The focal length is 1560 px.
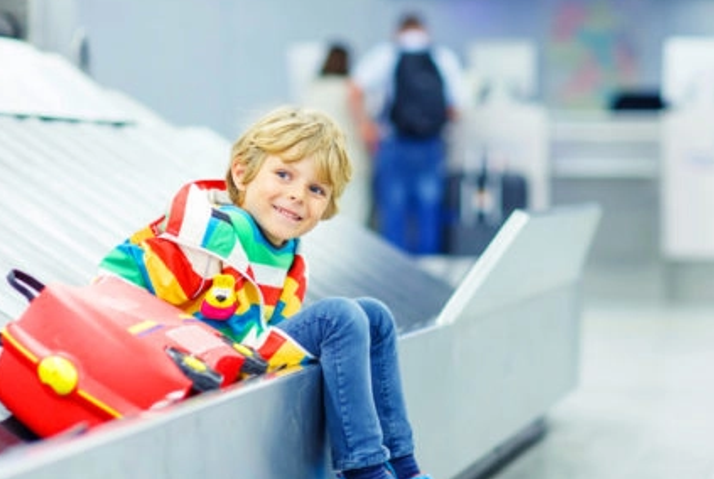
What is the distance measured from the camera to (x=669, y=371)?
8162mm

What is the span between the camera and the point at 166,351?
288 centimetres

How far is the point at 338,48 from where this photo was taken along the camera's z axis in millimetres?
12214

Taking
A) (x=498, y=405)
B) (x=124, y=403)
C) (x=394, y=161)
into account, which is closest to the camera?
(x=124, y=403)

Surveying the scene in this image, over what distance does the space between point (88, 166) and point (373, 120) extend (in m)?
7.48

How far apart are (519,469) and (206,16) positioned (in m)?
11.1

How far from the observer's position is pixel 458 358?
4.54 meters

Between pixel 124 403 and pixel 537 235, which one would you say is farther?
pixel 537 235

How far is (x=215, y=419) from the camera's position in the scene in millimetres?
2830

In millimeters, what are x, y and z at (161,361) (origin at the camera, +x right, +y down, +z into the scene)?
(-357, 223, 2842)

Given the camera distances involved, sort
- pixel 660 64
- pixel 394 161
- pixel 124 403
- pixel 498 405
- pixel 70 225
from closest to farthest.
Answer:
pixel 124 403
pixel 70 225
pixel 498 405
pixel 394 161
pixel 660 64

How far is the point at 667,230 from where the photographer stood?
12907 millimetres

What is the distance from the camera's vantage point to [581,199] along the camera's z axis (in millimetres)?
13197

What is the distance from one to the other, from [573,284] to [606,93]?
8.58 metres

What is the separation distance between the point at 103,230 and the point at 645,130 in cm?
904

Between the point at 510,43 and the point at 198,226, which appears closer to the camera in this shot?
the point at 198,226

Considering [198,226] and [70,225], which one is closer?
[198,226]

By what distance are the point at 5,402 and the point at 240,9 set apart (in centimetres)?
1325

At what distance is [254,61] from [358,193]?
391cm

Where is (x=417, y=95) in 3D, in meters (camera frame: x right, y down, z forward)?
(0.46, -1.09, 11.75)

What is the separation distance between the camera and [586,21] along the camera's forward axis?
14861mm

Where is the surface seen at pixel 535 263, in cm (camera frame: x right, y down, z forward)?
(61, 8, 531)

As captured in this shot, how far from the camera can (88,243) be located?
4217mm
